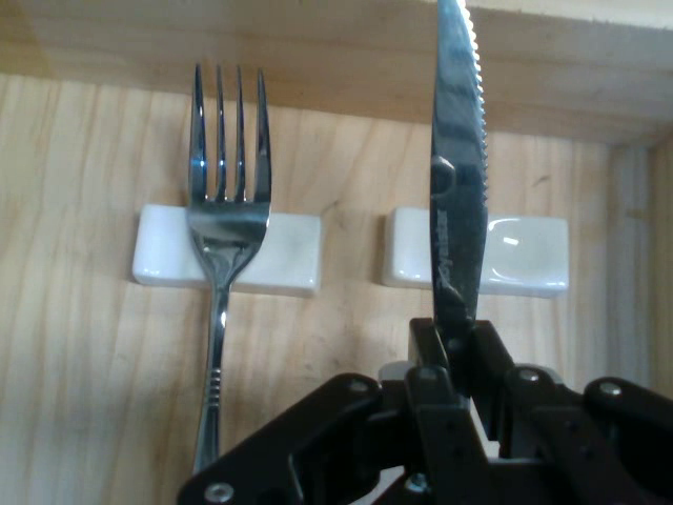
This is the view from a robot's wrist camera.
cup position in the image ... not visible
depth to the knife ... 16.9 centimeters
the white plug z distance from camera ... no white plug in view
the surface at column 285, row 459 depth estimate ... 11.0 centimeters
